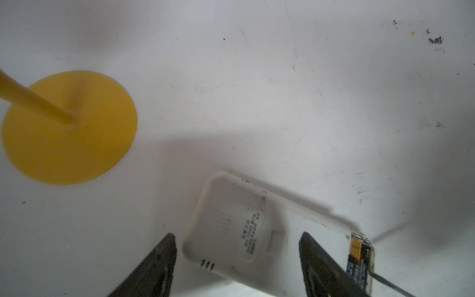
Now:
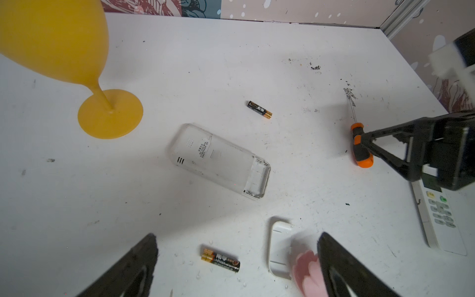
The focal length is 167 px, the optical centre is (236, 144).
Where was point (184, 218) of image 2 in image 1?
out of view
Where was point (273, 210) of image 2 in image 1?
out of view
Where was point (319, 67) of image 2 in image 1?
[441, 39]
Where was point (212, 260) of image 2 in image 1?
out of view
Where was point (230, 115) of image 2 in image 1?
[297, 132]
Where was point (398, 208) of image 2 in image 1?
out of view
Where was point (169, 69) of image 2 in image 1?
[187, 30]
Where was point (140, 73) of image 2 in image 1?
[132, 37]
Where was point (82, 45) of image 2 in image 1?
out of view
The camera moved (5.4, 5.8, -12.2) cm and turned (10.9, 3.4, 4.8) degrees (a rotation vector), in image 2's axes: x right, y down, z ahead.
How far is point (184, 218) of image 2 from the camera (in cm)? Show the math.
Same point in image 1: out of view, so can't triangulate
Estimated depth ≈ 19.6 cm
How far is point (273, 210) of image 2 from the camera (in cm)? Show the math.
Same point in image 1: out of view, so can't triangulate
Estimated depth ≈ 22.2 cm
